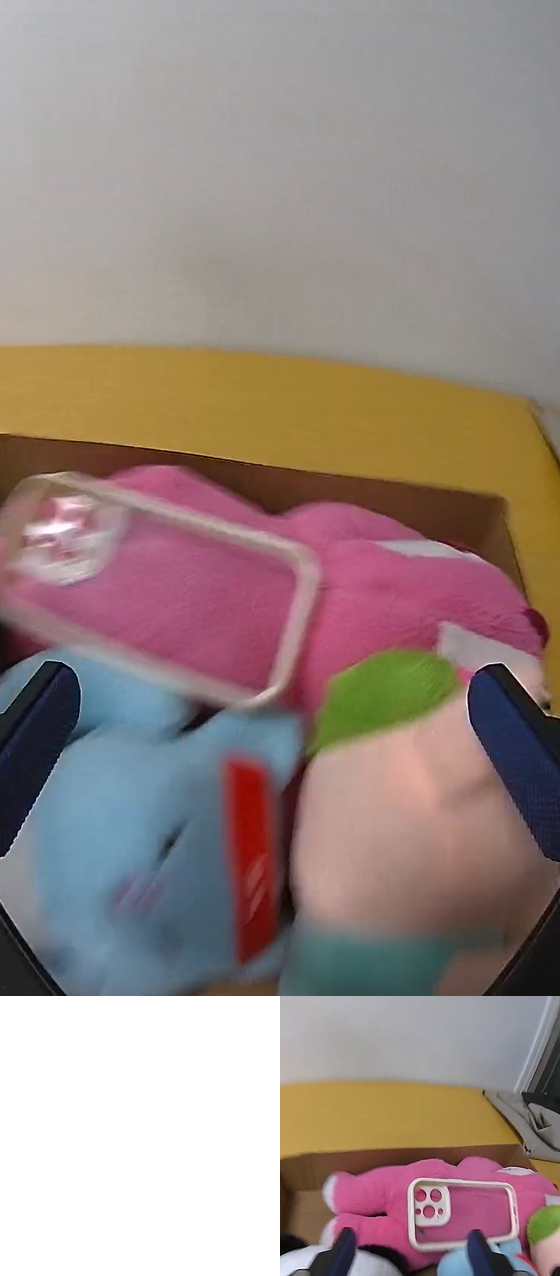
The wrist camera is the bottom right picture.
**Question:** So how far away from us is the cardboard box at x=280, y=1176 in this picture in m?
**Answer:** 0.305 m

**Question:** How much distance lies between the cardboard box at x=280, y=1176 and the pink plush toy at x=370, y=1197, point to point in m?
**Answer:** 0.166 m

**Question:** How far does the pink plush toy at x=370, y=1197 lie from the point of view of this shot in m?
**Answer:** 0.274 m

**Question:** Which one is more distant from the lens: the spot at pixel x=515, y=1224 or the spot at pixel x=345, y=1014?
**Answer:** the spot at pixel x=345, y=1014

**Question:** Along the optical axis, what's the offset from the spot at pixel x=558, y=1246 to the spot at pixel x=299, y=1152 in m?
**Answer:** 0.207 m

